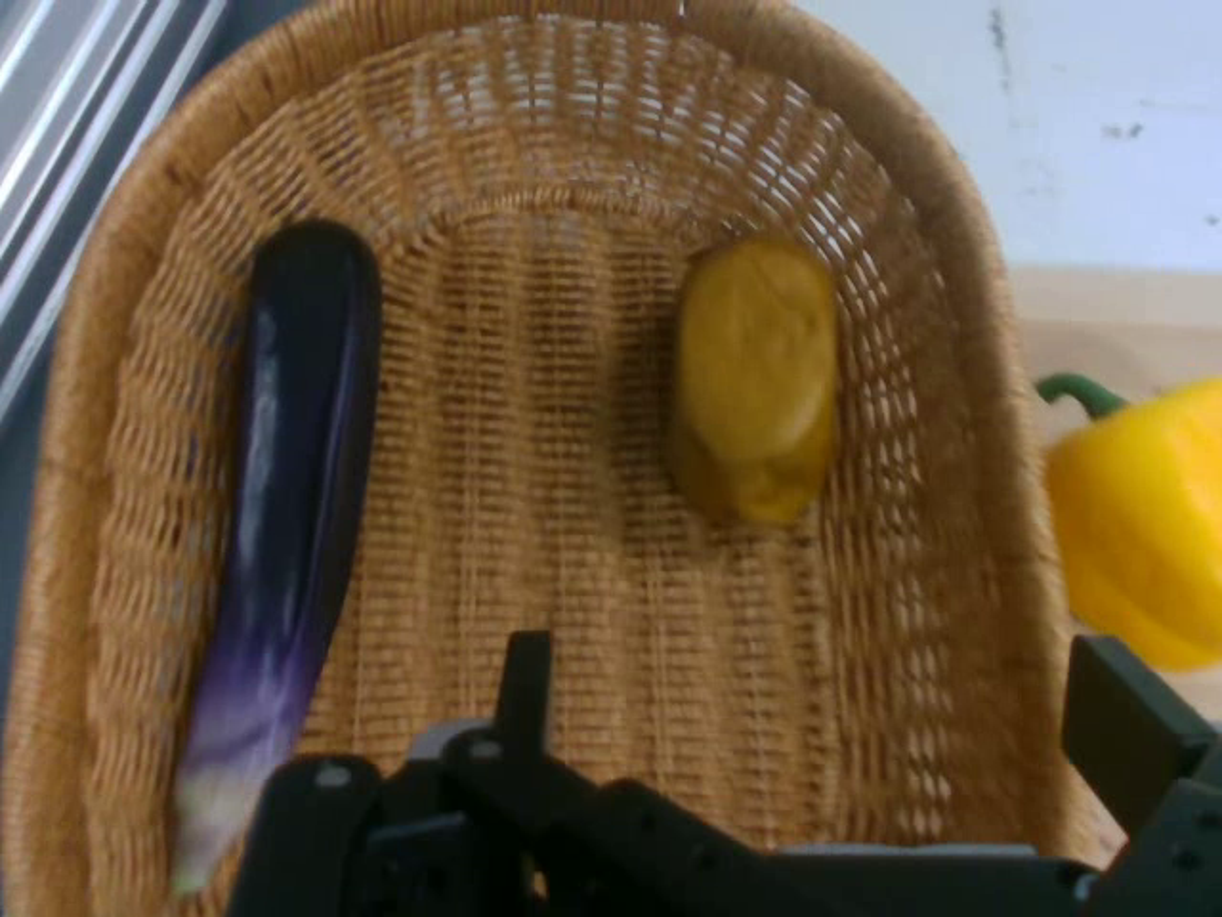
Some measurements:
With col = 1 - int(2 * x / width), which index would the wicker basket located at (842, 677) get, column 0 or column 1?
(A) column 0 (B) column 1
(A)
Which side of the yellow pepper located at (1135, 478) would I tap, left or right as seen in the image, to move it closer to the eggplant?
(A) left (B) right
(B)
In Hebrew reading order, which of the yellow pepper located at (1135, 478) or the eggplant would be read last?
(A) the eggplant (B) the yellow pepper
(A)
